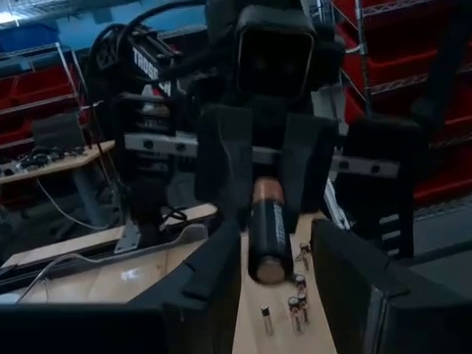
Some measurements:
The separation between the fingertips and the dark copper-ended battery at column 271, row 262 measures 18 millimetres.
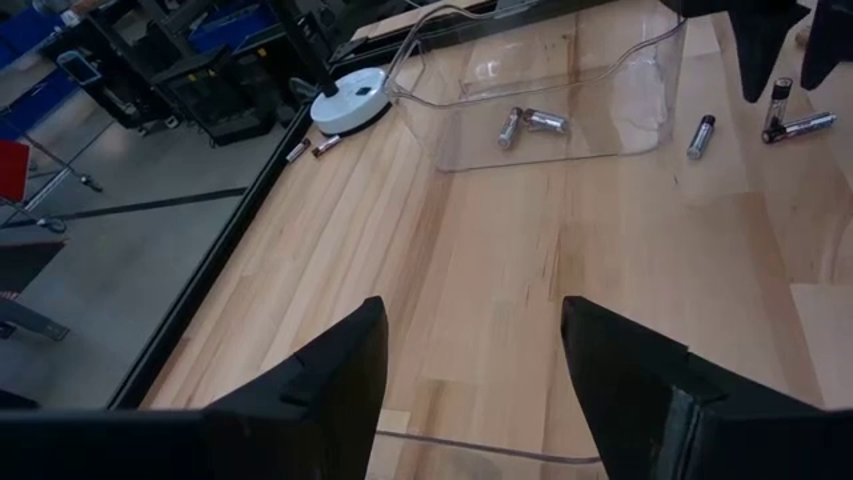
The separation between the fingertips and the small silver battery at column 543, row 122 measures 302 millimetres.
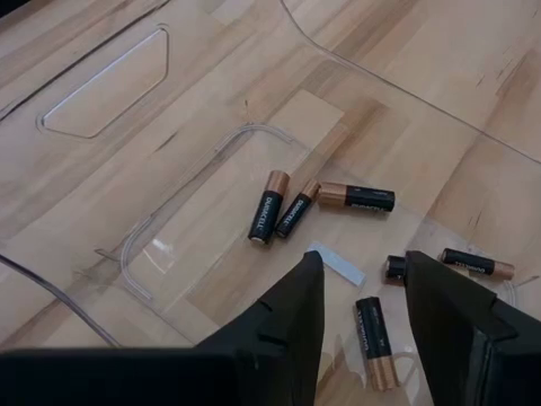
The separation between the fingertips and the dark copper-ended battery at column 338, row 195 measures 132 millimetres.
